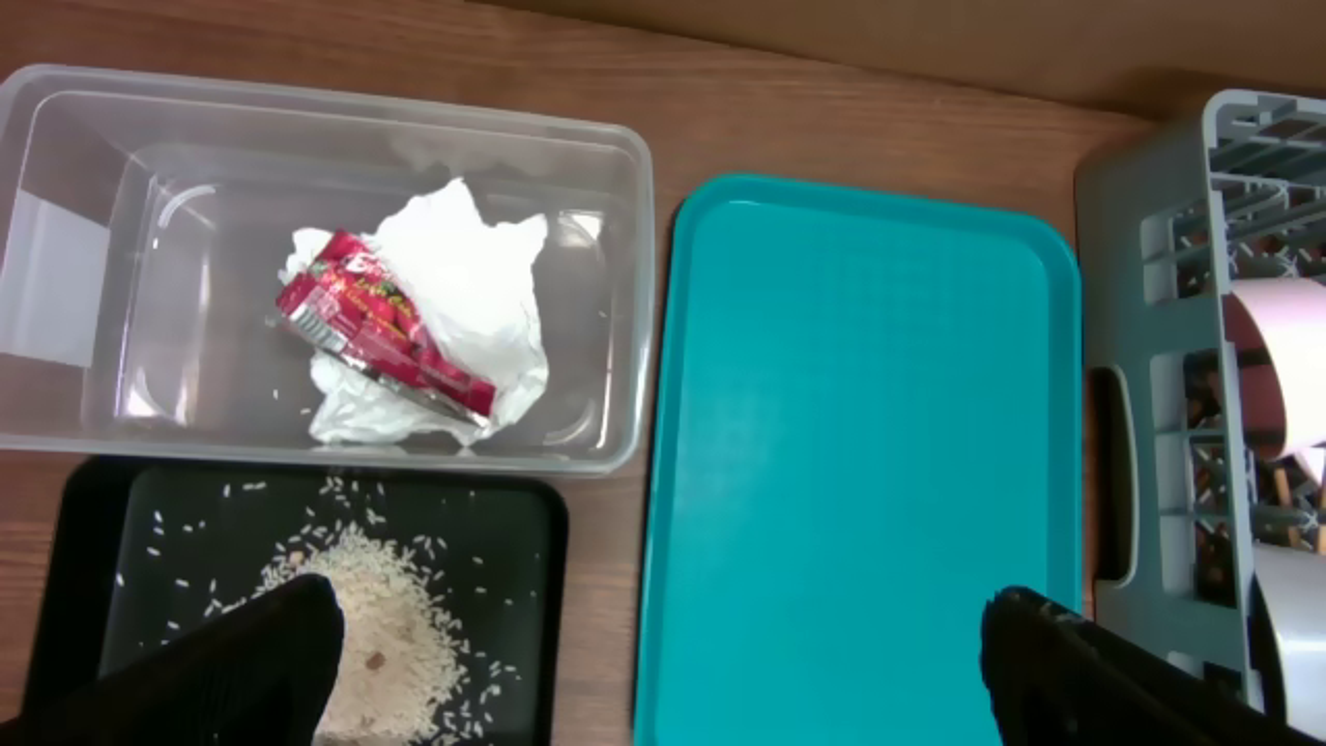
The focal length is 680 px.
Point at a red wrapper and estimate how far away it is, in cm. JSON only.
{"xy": [347, 309], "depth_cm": 37.9}
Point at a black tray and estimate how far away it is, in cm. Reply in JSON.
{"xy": [500, 517], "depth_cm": 42.3}
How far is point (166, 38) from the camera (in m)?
0.436
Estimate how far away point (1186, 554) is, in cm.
42.6
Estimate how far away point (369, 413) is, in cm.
39.5
